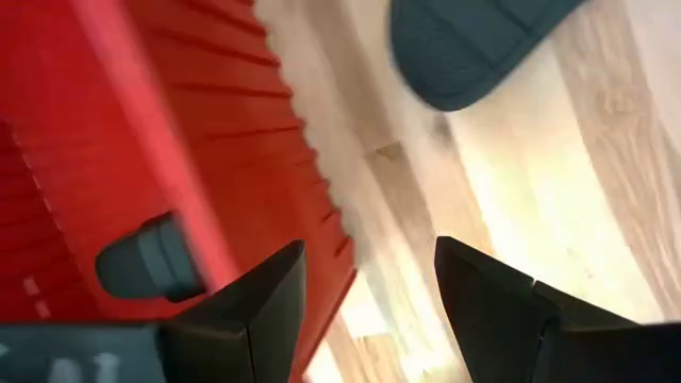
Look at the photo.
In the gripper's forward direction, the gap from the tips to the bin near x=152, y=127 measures 5.7 cm.
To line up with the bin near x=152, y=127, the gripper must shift left.
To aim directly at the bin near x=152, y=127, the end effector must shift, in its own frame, up.
